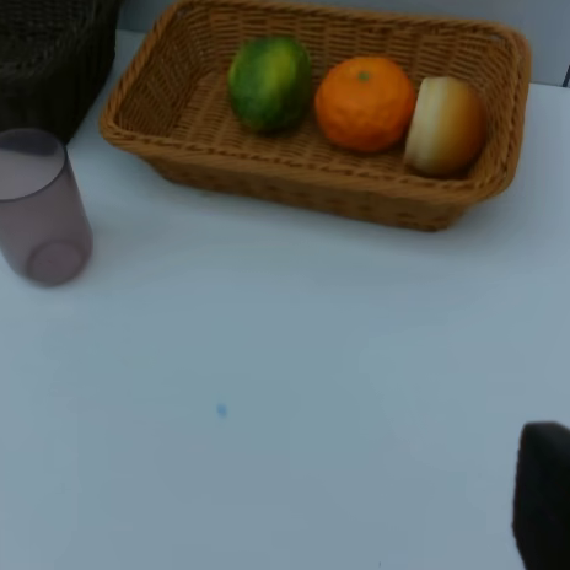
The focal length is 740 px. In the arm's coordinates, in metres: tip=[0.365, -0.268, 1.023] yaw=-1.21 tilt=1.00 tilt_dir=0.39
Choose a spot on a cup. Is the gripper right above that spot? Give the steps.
Cup: at (30, 205)
Spot straight below the gripper: below the picture
Error right in the picture ≈ -0.116 m
Error up in the picture ≈ 0.232 m
Picture right, in the arm's axes = (cos(yaw), sin(yaw)) = (cos(-1.21), sin(-1.21)) = (0.353, -0.936)
Picture up, in the arm's axes = (-sin(yaw), cos(yaw)) = (0.936, 0.353)
Move = error right · picture right + error up · picture up = -0.116 · (0.353, -0.936) + 0.232 · (0.936, 0.353) = (0.176, 0.190) m
New position = tip + move = (0.365, -0.268) + (0.176, 0.190) = (0.541, -0.078) m
Length of the move = √(0.176² + 0.190²) = 0.259 m
Lined up (within 0.02 m)? 0.259 ≥ 0.02, so no
